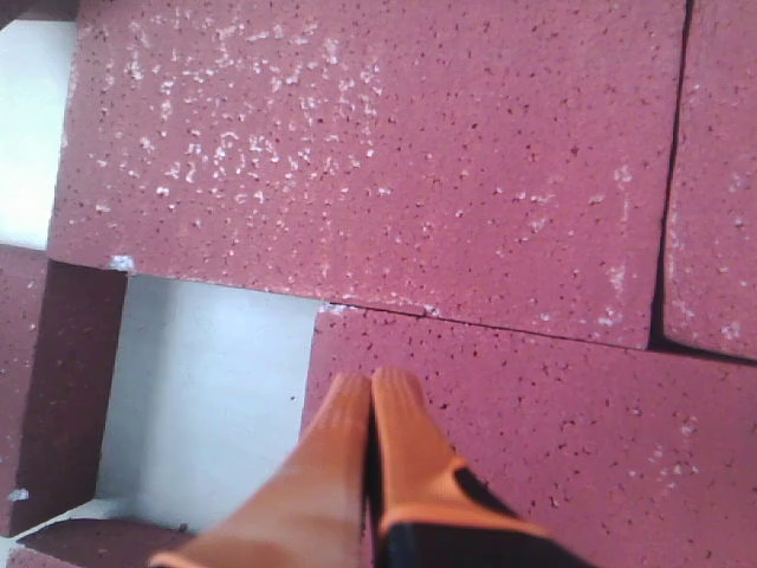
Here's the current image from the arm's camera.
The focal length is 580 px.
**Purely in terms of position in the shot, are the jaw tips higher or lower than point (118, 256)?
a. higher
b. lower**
b.

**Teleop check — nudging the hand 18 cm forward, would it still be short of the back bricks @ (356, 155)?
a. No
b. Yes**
a.

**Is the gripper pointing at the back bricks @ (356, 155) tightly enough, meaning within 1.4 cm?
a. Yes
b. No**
b.

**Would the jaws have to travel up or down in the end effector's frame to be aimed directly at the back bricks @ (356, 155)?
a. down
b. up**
b.

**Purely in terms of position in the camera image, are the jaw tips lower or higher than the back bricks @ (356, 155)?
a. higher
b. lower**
b.

